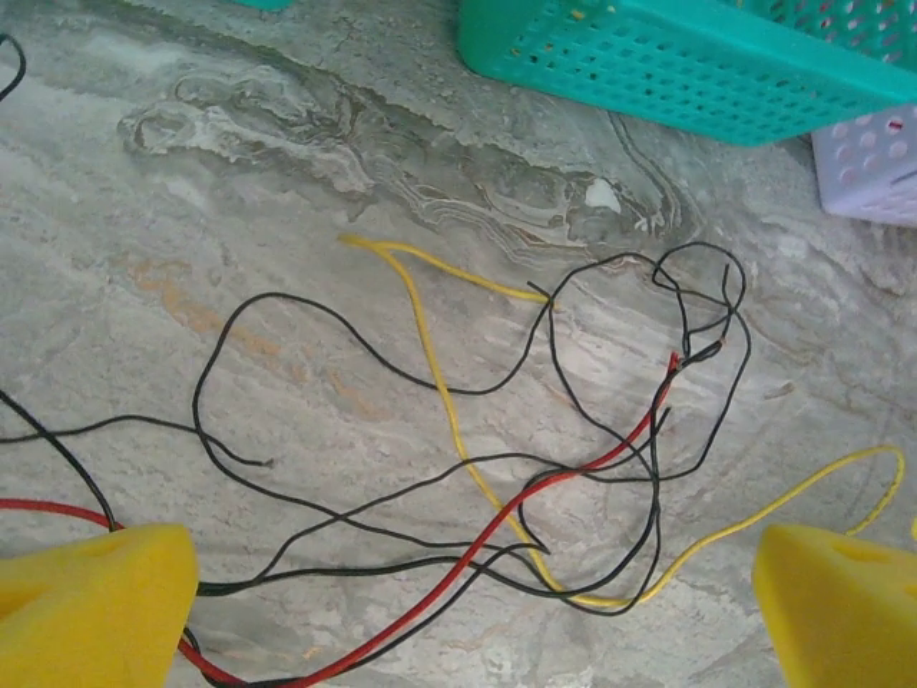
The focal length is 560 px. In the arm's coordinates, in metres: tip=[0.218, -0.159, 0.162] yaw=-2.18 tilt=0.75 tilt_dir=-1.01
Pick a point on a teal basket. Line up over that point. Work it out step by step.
Teal basket: pixel (752, 72)
Where the gripper would land: (350, 512)
Gap right in the image ~ 0.154 m
Gap up in the image ~ 0.184 m
Image right, in the arm's axes = (cos(yaw), sin(yaw)) = (cos(-2.18), sin(-2.18)) = (-0.572, -0.820)
Image up, in the arm's axes = (-sin(yaw), cos(yaw)) = (0.820, -0.572)
Move = gap right * image right + gap up * image up = 0.154 * (-0.572, -0.820) + 0.184 * (0.820, -0.572) = (0.063, -0.232) m
Goal = tip + move = (0.218, -0.159) + (0.063, -0.232) = (0.281, -0.391) m
Distance to move = sqrt(0.063**2 + (-0.232)**2) = 0.240 m
Lined up before moving (within 0.02 m)? 0.240 >= 0.02, so no
